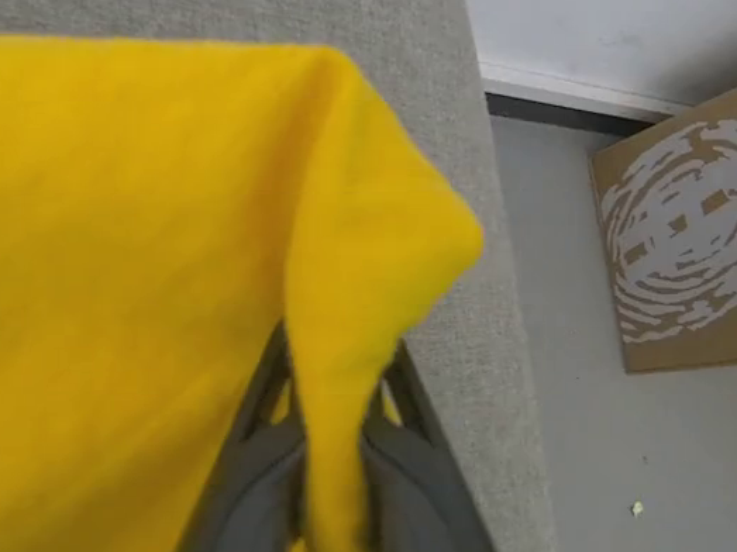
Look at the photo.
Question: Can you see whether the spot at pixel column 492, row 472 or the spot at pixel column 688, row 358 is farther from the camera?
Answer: the spot at pixel column 688, row 358

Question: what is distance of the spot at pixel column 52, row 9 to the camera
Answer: approximately 164 millimetres

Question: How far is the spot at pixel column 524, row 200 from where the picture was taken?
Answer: approximately 713 millimetres

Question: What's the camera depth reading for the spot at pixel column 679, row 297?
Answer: approximately 681 millimetres

